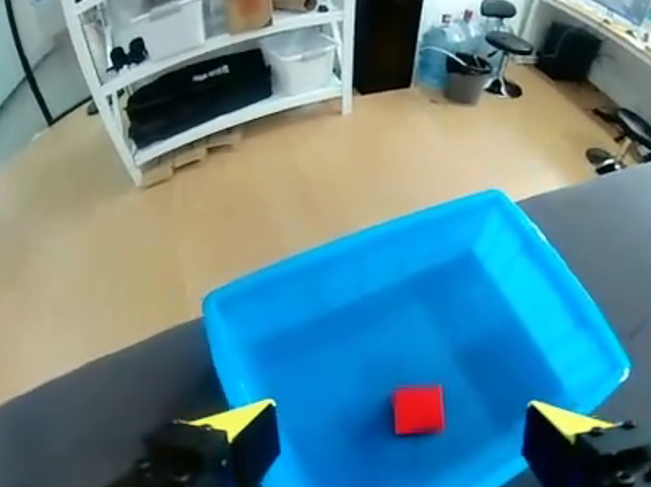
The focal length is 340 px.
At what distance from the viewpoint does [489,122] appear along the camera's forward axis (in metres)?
1.606

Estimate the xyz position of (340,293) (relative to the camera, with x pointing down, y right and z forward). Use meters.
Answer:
(0.035, 0.010, 0.242)

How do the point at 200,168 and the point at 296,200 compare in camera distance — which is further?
the point at 200,168

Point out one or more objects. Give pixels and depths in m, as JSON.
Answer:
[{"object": "red cube", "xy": [419, 411], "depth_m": 0.181}]

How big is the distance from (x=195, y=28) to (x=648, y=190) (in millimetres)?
1425

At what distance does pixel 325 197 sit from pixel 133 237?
840mm

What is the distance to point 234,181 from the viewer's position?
4.681ft

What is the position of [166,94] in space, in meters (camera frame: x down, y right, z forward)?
(-0.690, -0.767, 1.363)

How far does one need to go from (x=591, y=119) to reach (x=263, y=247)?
89.12 inches

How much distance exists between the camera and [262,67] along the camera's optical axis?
58.43 inches

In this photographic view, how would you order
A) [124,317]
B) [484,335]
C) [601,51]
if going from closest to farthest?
[484,335], [124,317], [601,51]

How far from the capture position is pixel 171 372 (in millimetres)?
248

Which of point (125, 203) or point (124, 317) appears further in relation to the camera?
point (125, 203)

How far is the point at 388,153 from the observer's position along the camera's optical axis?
1454mm

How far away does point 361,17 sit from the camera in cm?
139.5

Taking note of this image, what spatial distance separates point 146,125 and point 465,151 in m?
1.471

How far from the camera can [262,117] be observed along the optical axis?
1.700 metres

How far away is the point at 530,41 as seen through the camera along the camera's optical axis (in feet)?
6.190
